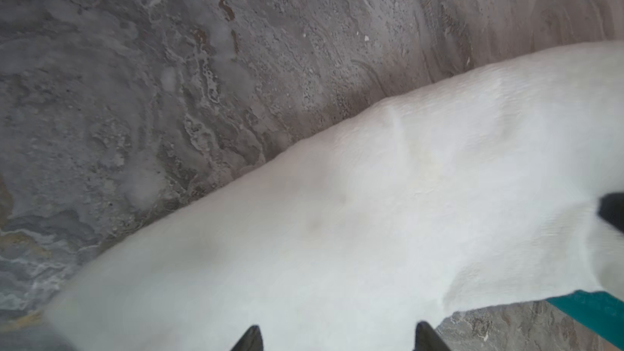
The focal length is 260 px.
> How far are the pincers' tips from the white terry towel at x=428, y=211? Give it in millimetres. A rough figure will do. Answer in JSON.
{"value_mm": 109}
